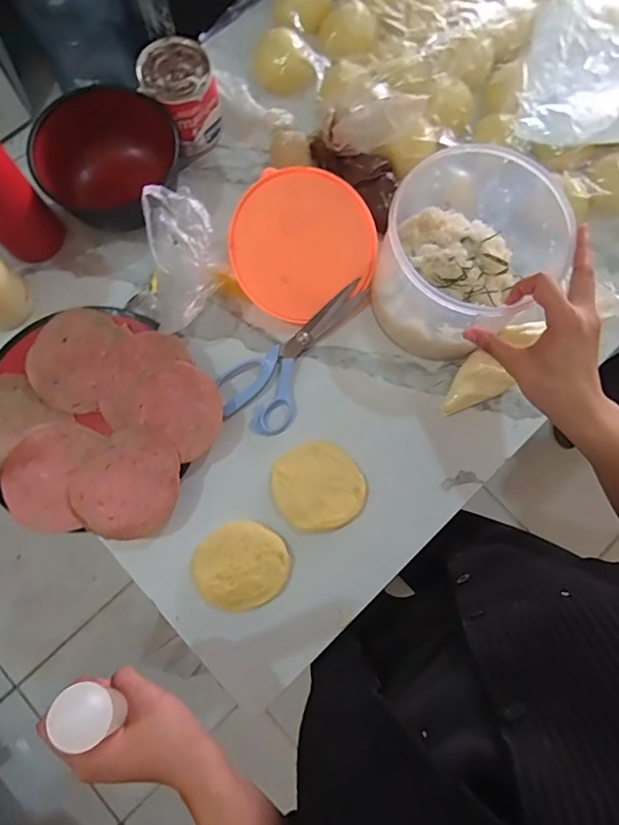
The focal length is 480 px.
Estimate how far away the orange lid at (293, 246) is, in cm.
48.7
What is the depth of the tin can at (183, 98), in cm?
51.1
